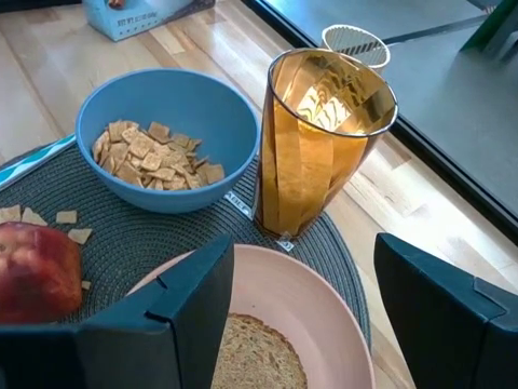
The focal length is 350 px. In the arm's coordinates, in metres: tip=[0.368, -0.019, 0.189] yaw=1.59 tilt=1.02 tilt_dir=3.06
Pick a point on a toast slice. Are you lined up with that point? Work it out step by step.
Toast slice: pixel (258, 362)
Spot straight below the gripper: (253, 373)
Error right in the picture ~ 0.003 m
Error up in the picture ~ 0.008 m
Picture right, in the arm's axes = (cos(yaw), sin(yaw)) = (cos(1.59), sin(1.59)) = (-0.019, 1.000)
Picture up, in the arm's axes = (-sin(yaw), cos(yaw)) = (-1.000, -0.019)
Move = error right * picture right + error up * picture up = 0.003 * (-0.019, 1.000) + 0.008 * (-1.000, -0.019) = (-0.008, 0.003) m
New position = tip + move = (0.368, -0.019) + (-0.008, 0.003) = (0.360, -0.016) m
Length of the move = sqrt((-0.008)**2 + 0.003**2) = 0.009 m
Lined up (within 0.02 m)? 0.009 < 0.02, so yes
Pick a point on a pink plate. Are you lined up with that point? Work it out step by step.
Pink plate: pixel (283, 293)
Spot straight below the gripper: (253, 373)
Error right in the picture ~ 0.023 m
Error up in the picture ~ 0.064 m
Picture right, in the arm's axes = (cos(yaw), sin(yaw)) = (cos(1.59), sin(1.59)) = (-0.019, 1.000)
Picture up, in the arm's axes = (-sin(yaw), cos(yaw)) = (-1.000, -0.019)
Move = error right * picture right + error up * picture up = 0.023 * (-0.019, 1.000) + 0.064 * (-1.000, -0.019) = (-0.064, 0.022) m
New position = tip + move = (0.368, -0.019) + (-0.064, 0.022) = (0.304, 0.003) m
Length of the move = sqrt((-0.064)**2 + 0.022**2) = 0.068 m
Lined up (within 0.02 m)? 0.068 >= 0.02, so no
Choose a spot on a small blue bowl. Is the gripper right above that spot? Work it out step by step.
Small blue bowl: pixel (177, 97)
Spot straight below the gripper: (253, 373)
Error right in the picture ~ -0.093 m
Error up in the picture ~ 0.241 m
Picture right, in the arm's axes = (cos(yaw), sin(yaw)) = (cos(1.59), sin(1.59)) = (-0.019, 1.000)
Picture up, in the arm's axes = (-sin(yaw), cos(yaw)) = (-1.000, -0.019)
Move = error right * picture right + error up * picture up = -0.093 * (-0.019, 1.000) + 0.241 * (-1.000, -0.019) = (-0.239, -0.098) m
New position = tip + move = (0.368, -0.019) + (-0.239, -0.098) = (0.129, -0.117) m
Length of the move = sqrt((-0.239)**2 + (-0.098)**2) = 0.258 m
Lined up (within 0.02 m)? 0.258 >= 0.02, so no
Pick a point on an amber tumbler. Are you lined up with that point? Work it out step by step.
Amber tumbler: pixel (330, 102)
Spot straight below the gripper: (253, 373)
Error right in the picture ~ 0.040 m
Error up in the picture ~ 0.169 m
Picture right, in the arm's axes = (cos(yaw), sin(yaw)) = (cos(1.59), sin(1.59)) = (-0.019, 1.000)
Picture up, in the arm's axes = (-sin(yaw), cos(yaw)) = (-1.000, -0.019)
Move = error right * picture right + error up * picture up = 0.040 * (-0.019, 1.000) + 0.169 * (-1.000, -0.019) = (-0.170, 0.037) m
New position = tip + move = (0.368, -0.019) + (-0.170, 0.037) = (0.198, 0.018) m
Length of the move = sqrt((-0.170)**2 + 0.037**2) = 0.174 m
Lined up (within 0.02 m)? 0.174 >= 0.02, so no
